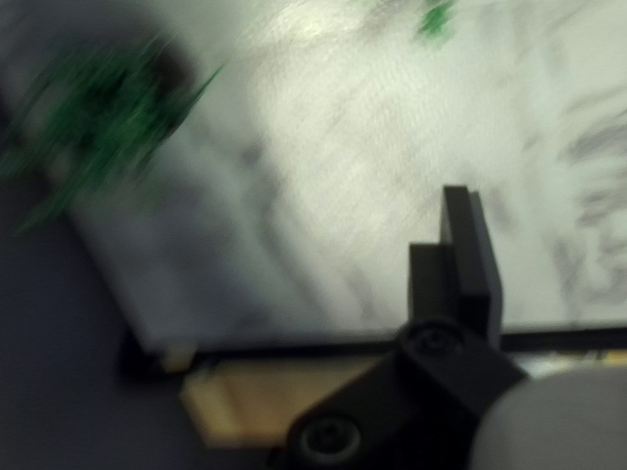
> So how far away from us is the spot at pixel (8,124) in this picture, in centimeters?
62.4
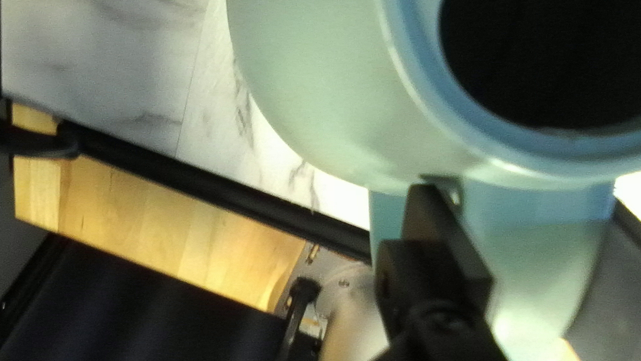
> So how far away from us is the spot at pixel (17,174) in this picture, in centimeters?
62.1
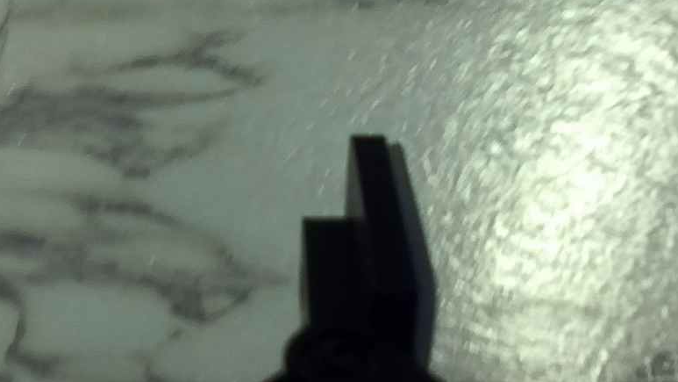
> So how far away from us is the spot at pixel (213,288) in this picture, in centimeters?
34.8
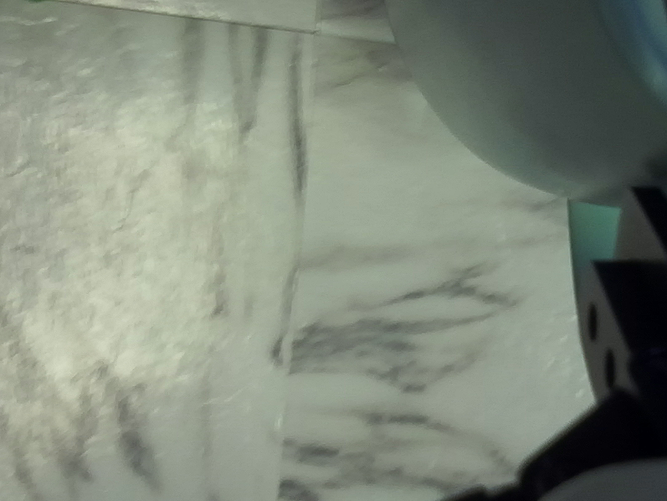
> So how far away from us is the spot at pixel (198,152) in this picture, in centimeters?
34.2
